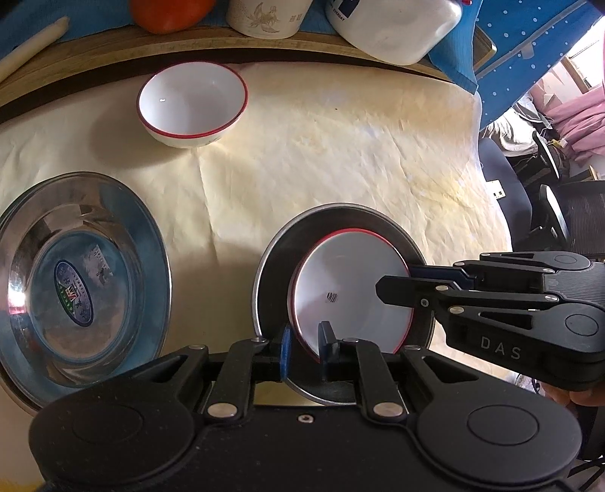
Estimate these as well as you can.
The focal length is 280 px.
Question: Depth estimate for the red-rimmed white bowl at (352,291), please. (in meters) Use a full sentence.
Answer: Along the camera's viewing axis, the red-rimmed white bowl at (352,291) is 0.172 meters out.

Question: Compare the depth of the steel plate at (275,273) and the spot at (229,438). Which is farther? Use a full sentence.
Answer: Ranking the steel plate at (275,273) and the spot at (229,438) by depth, the farther comes out as the steel plate at (275,273).

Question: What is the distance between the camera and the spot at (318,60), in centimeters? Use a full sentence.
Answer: The distance between the lens and the spot at (318,60) is 23.7 centimeters.

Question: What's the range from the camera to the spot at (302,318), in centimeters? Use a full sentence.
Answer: The camera sees the spot at (302,318) at a depth of 15.3 centimeters.

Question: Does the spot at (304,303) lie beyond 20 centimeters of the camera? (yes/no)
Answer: no

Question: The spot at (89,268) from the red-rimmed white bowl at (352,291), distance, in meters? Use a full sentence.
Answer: Going straight from the spot at (89,268) to the red-rimmed white bowl at (352,291) covers 0.177 meters.

